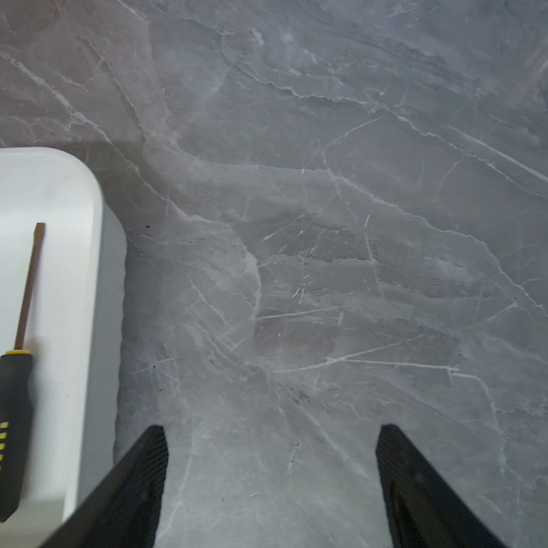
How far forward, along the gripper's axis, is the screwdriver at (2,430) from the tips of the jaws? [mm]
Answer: 68 mm more.
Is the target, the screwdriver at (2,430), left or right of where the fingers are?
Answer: For the screwdriver at (2,430), it's left.
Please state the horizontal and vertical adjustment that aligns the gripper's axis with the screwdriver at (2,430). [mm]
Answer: You'd move 171 mm left and 85 mm down.
